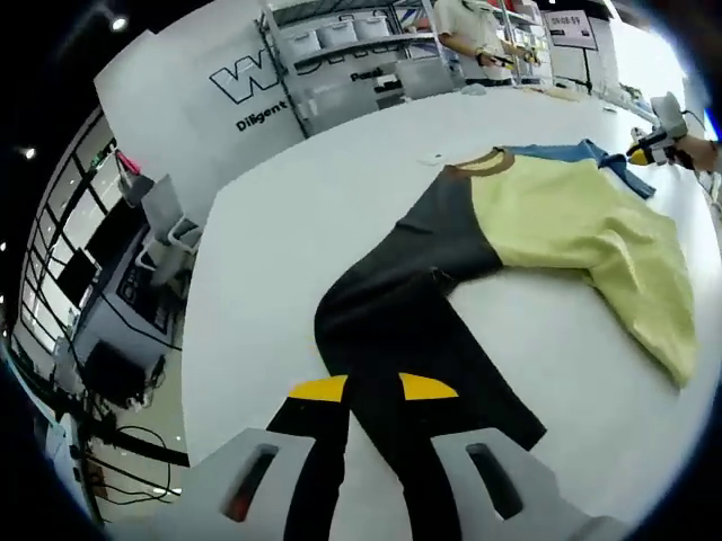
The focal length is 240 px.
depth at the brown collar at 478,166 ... 11.9 inches.
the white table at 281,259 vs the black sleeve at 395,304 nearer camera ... The black sleeve.
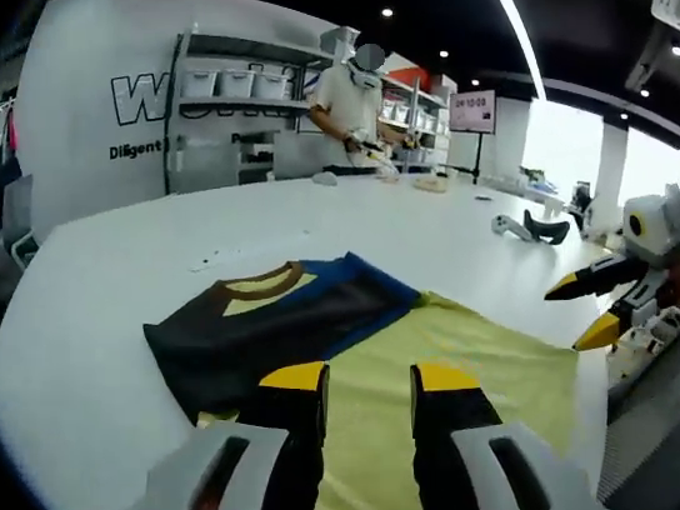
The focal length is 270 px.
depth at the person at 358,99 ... 51.9 inches.
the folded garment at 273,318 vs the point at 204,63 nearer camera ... The folded garment at 273,318.
